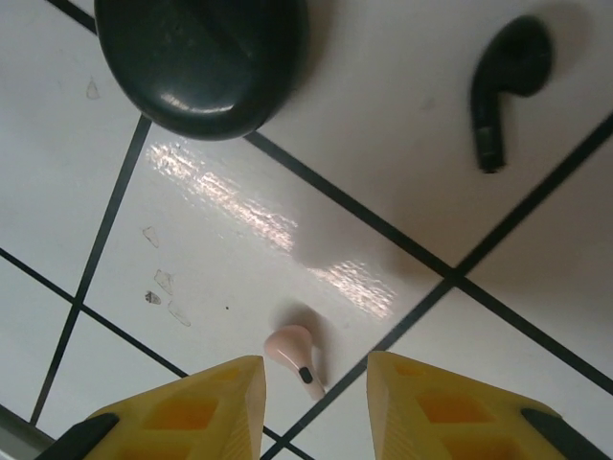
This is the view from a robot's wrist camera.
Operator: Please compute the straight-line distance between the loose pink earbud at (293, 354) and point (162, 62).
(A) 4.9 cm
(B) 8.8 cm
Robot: B
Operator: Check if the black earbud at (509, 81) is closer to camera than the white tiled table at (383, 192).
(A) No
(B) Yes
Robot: B
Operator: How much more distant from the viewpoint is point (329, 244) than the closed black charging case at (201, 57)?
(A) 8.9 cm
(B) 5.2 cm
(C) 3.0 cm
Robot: C
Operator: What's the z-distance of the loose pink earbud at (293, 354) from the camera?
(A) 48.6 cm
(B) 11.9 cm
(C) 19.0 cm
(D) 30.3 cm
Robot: B
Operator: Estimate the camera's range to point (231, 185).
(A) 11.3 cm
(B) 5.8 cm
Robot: A
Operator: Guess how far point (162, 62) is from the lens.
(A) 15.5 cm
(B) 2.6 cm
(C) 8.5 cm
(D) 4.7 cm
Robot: C
